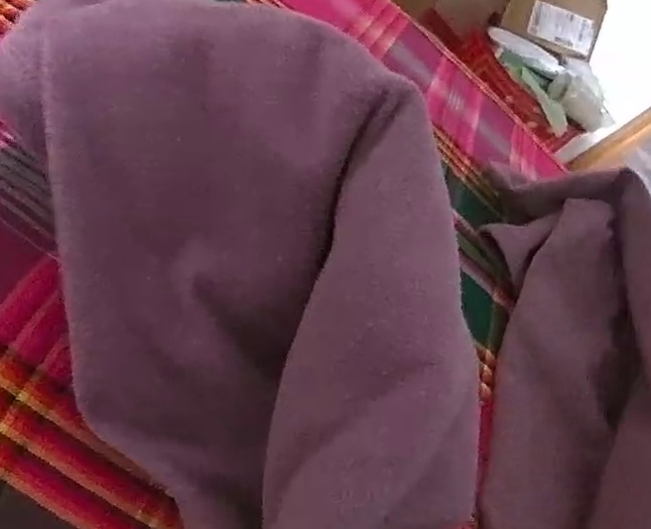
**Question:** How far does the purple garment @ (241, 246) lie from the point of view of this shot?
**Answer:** Roughly 16 cm from the viewpoint.

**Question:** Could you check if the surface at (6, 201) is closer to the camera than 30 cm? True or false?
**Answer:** true

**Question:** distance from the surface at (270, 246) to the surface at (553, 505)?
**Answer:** That's roughly 17 cm.

